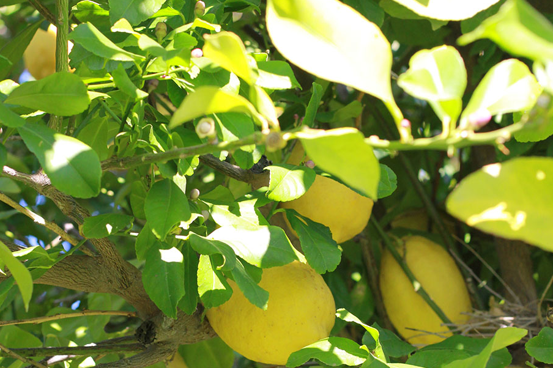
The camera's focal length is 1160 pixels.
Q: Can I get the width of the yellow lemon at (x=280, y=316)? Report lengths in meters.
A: About 0.070 meters.
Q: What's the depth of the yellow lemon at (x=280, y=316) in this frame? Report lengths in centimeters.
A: Around 68.2 centimeters.
